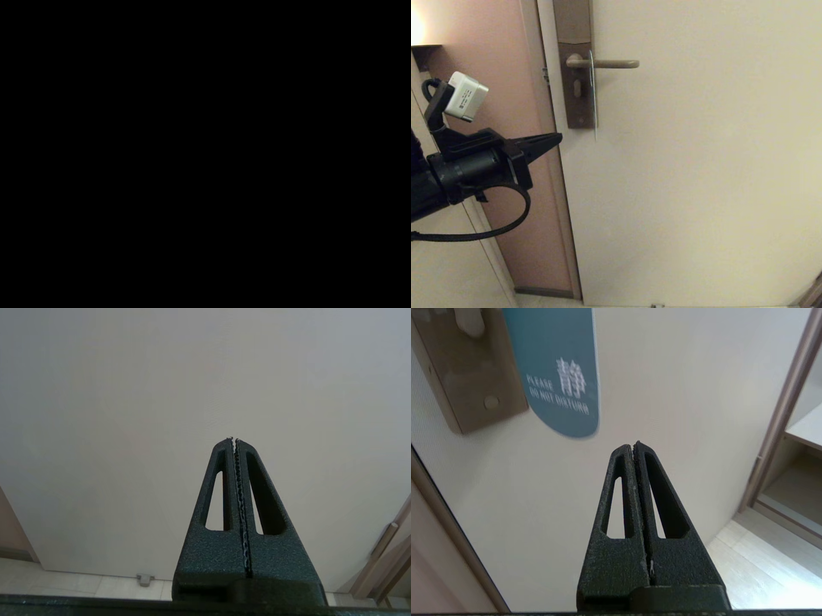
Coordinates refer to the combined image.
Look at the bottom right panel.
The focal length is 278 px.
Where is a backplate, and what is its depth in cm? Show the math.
Pixel: (465, 372)
Edges: (425, 374), (510, 342)
Size in the image = √((510 − 425)² + (374 − 342)²) = 91 px
True size ≈ 7.1 cm
Distance from the camera = focal length × true size ÷ size in the image = 278 × 7.1 ÷ 91 = 21.7 cm
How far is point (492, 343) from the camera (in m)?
0.227
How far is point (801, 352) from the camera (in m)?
0.779
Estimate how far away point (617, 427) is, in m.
0.454
